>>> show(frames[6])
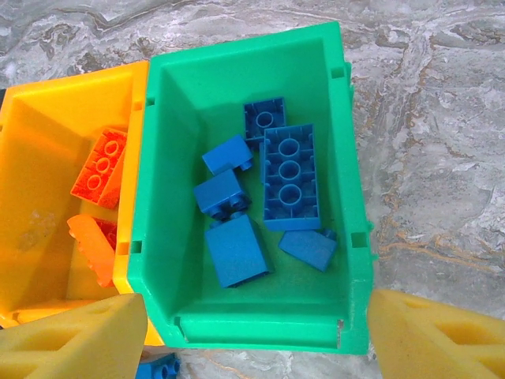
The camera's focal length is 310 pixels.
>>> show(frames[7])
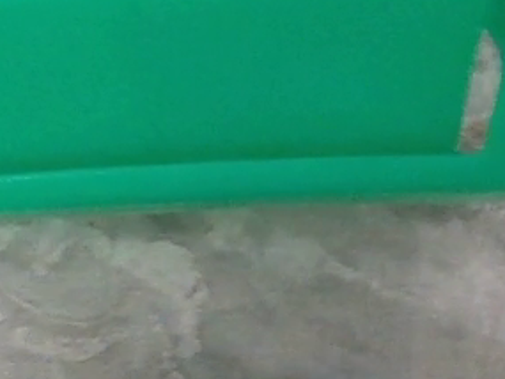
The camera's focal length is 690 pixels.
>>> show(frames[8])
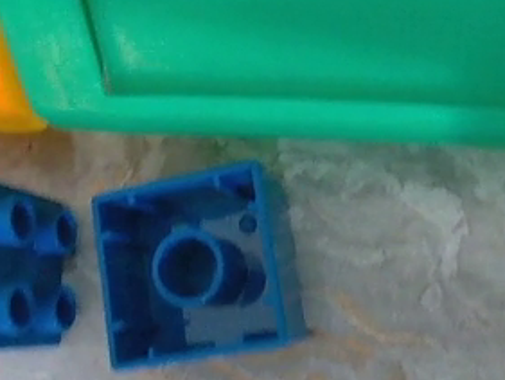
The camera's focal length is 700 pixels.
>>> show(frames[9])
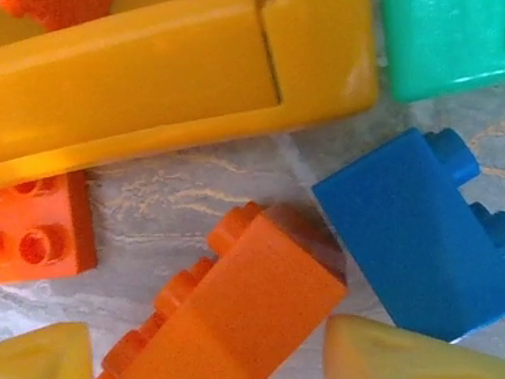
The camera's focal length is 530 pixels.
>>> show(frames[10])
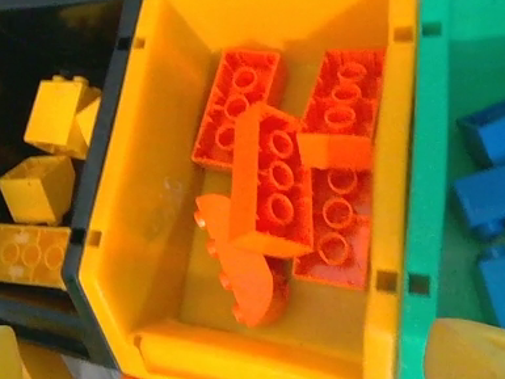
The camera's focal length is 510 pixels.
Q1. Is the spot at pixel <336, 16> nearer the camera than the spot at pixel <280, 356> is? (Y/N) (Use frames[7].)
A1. Y

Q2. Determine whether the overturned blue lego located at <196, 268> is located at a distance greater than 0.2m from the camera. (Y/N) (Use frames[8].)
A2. N

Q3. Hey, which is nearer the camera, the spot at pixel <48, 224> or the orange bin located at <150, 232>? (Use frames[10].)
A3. the orange bin located at <150, 232>

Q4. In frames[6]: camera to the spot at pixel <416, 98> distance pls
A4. 0.228m

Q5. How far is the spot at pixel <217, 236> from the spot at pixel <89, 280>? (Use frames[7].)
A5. 0.020m

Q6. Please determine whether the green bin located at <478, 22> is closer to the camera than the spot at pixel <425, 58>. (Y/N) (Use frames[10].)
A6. N

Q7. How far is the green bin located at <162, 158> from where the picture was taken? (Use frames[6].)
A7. 0.184m

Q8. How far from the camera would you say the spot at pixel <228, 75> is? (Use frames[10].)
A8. 0.271m

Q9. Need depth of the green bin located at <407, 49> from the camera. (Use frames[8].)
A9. 0.100m

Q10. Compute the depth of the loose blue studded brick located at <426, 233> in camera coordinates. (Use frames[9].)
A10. 0.088m

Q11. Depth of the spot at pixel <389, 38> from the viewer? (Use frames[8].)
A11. 0.100m

